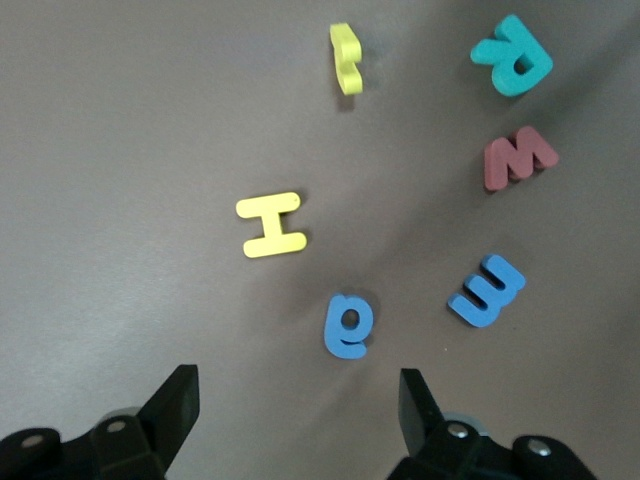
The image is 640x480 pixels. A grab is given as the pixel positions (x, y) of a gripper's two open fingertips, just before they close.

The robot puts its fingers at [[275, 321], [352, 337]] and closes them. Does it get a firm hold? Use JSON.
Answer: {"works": false, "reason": "finger_hits_object"}

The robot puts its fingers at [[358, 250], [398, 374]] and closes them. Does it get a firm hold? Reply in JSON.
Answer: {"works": false, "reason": "slips"}

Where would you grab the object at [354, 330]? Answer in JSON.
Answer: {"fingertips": [[305, 315], [389, 330]]}

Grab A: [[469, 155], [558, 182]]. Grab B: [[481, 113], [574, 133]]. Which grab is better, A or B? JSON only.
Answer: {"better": "A", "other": "slips"}

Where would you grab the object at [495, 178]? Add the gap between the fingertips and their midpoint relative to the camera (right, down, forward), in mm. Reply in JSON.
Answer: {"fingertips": [[496, 114], [529, 198]], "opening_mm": 46, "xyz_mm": [98, -45, 198]}

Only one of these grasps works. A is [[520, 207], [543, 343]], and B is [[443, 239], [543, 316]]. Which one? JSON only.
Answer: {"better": "B", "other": "slips"}

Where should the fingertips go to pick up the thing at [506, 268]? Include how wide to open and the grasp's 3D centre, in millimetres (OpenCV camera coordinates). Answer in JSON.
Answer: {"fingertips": [[452, 264], [515, 316]], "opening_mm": 46, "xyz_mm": [86, 25, 206]}

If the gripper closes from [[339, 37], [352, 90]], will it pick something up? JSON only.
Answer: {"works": false, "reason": "too_narrow"}

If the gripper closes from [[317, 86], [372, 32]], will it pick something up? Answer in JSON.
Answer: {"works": true}

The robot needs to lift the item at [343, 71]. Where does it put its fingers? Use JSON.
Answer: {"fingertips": [[313, 67], [377, 55]]}

